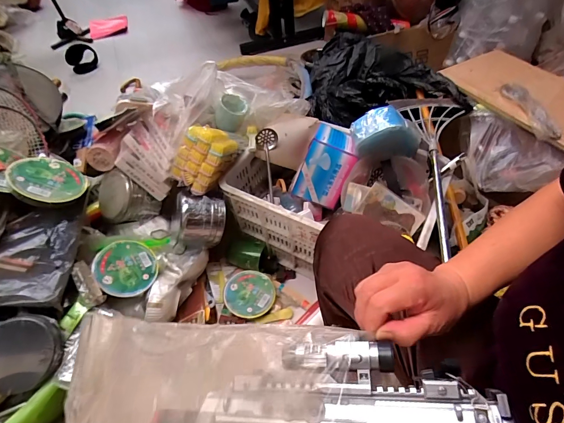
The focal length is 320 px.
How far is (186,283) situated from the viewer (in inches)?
34.59

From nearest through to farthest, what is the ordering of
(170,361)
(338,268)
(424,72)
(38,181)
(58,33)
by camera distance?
(170,361), (338,268), (38,181), (424,72), (58,33)

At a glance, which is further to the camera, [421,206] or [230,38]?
[230,38]

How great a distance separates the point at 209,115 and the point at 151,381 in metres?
0.773

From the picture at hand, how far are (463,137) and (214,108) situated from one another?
0.776 m

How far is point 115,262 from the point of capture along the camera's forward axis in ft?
2.542

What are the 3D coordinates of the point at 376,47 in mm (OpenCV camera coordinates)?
(360, -624, 1179)

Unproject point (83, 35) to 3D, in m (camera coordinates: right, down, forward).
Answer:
(-1.152, -1.026, 1.874)

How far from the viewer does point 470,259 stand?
0.359 meters

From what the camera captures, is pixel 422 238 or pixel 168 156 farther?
pixel 168 156

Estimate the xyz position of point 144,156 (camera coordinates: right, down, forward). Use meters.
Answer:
(-0.337, -0.137, 0.804)

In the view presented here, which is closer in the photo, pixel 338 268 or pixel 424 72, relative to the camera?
pixel 338 268

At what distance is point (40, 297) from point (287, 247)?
55.9cm

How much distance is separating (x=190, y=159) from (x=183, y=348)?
1.763 ft

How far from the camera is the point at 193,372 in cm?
34.3

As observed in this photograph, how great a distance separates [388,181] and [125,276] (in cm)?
68.0

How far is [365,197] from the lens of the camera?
759 mm

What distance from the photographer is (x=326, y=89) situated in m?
1.179

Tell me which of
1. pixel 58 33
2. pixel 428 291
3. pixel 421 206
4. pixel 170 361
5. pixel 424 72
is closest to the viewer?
pixel 428 291

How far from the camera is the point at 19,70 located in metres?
0.820

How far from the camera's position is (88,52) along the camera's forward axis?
1.690 metres

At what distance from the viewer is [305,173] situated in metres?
0.864

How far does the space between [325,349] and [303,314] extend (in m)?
0.563
